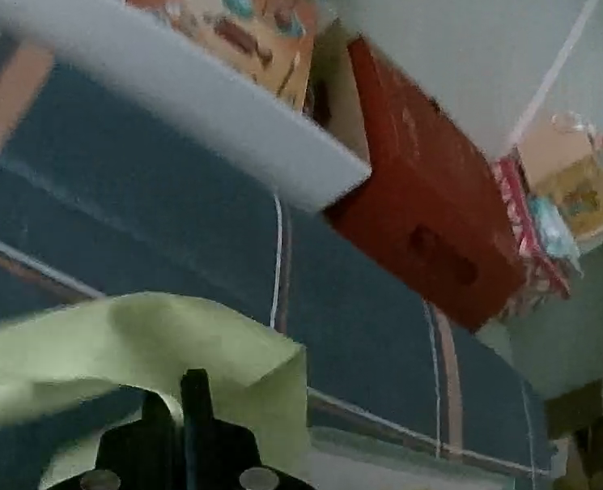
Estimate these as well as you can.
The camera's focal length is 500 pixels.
1. The spot at pixel x=558, y=227 farther than the spot at pixel x=469, y=364 by? In centimeters, please.
19.6 centimeters
2. Please tell me the depth of the spot at pixel x=569, y=194 as seen from the camera. In centimeters, please.
76.2 centimeters
3. Work out how far the spot at pixel x=522, y=461 is from the camera's viewpoint. In centimeters, please.
52.3 centimeters
4. Now find how far the spot at pixel x=511, y=420 is from the spot at pixel x=558, y=227. In centimeters, please.
32.0 centimeters
5. What is the distance between the camera and the spot at pixel x=511, y=420? In centimeters, please.
54.5 centimeters
6. Is distance camera to the spot at pixel x=564, y=377 smaller than 100 centimeters?
No
7. I'd like to know the distance between the spot at pixel x=564, y=377 and the spot at pixel x=469, y=364. In centimeters, please.
135.4 centimeters
